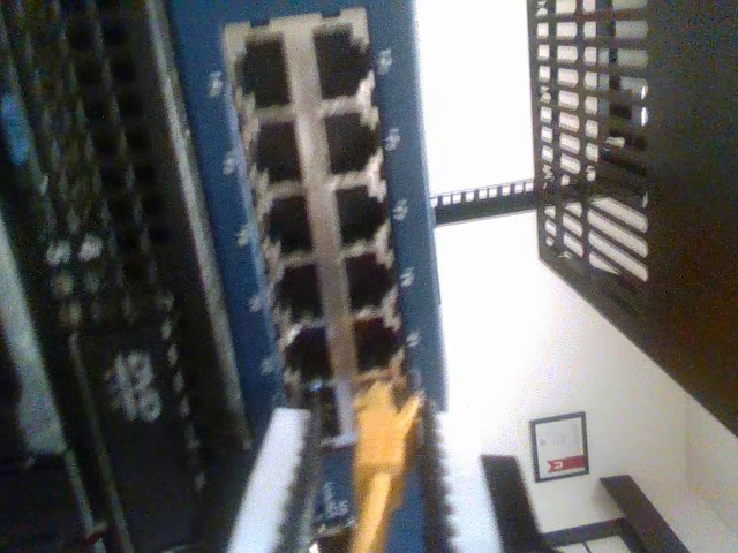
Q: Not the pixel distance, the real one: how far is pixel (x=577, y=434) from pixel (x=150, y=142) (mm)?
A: My estimate is 2722 millimeters.
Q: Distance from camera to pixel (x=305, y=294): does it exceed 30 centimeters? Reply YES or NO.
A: NO
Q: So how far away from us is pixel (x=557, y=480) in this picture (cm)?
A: Roughly 269.9 centimeters.
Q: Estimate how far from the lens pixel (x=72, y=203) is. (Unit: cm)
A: The depth is 11.9 centimeters.
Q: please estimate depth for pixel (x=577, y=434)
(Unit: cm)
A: It's about 264.8 centimeters away.
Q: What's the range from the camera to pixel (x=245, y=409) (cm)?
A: Its depth is about 14.4 centimeters.
